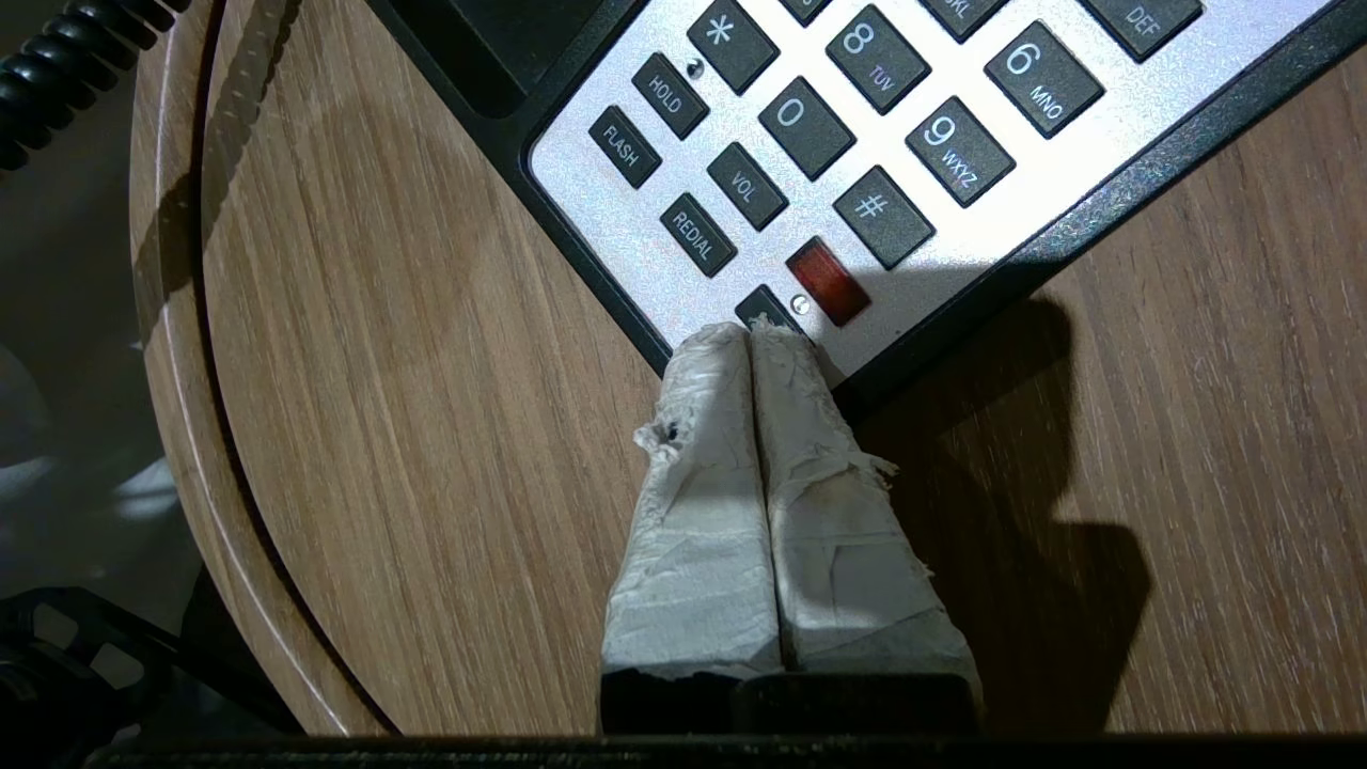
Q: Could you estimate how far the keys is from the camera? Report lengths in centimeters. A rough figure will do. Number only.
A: 11
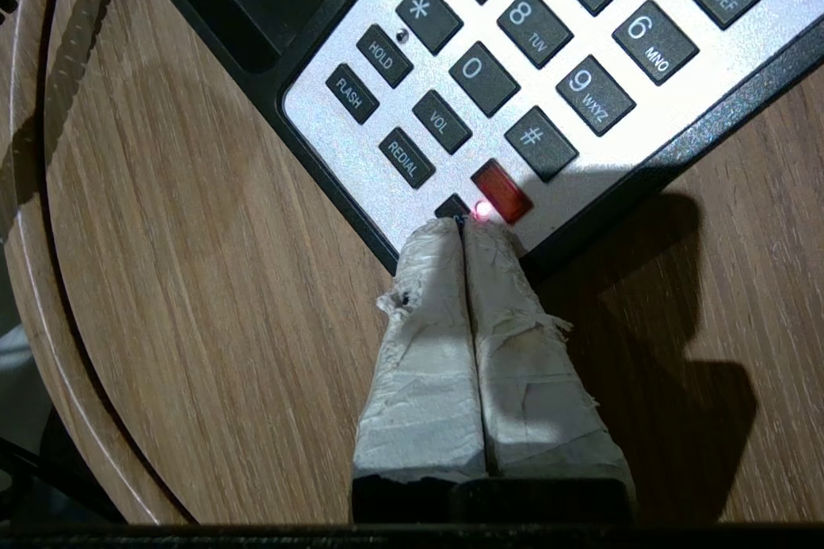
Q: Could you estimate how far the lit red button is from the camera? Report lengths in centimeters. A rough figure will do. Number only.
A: 12
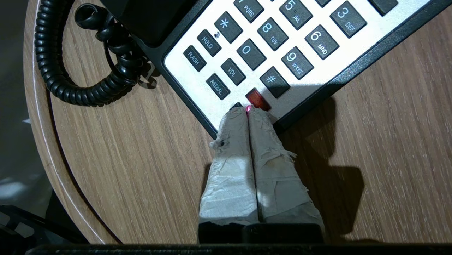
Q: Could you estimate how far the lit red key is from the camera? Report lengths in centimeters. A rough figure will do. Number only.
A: 13
